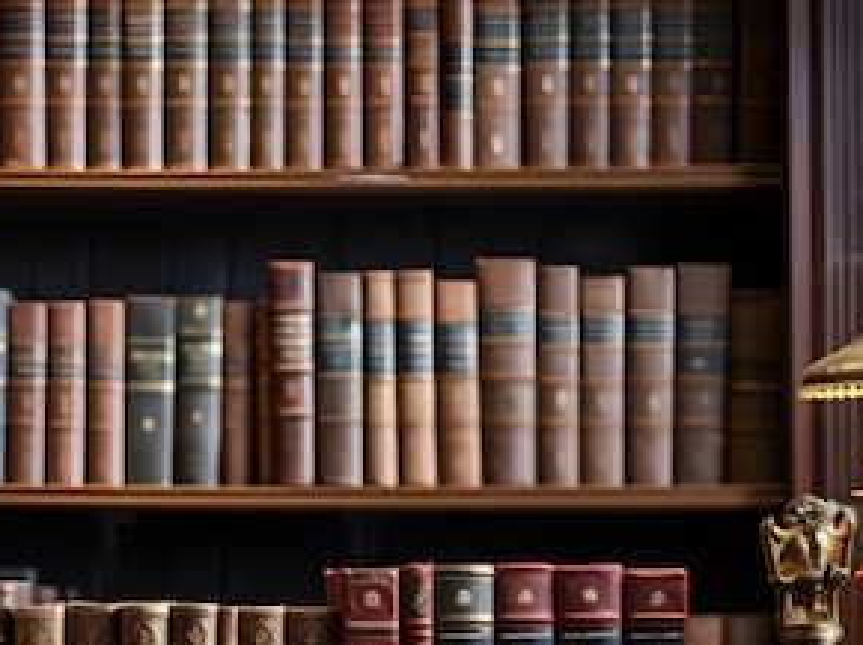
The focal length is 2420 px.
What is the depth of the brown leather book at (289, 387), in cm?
335.0
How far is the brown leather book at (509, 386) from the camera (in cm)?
336.5
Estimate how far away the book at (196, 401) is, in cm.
337.7
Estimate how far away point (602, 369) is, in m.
3.37
